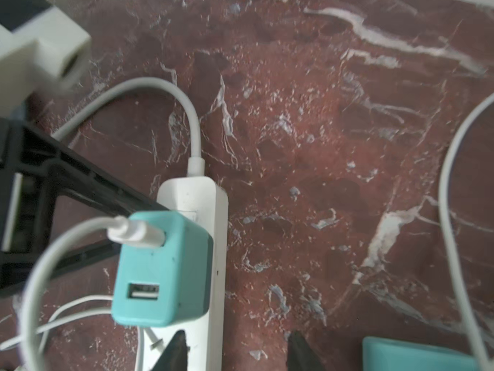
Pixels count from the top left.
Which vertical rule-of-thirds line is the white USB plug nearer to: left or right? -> left
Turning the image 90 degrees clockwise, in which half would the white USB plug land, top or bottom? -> top
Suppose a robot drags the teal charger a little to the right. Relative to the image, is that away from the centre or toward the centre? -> toward the centre
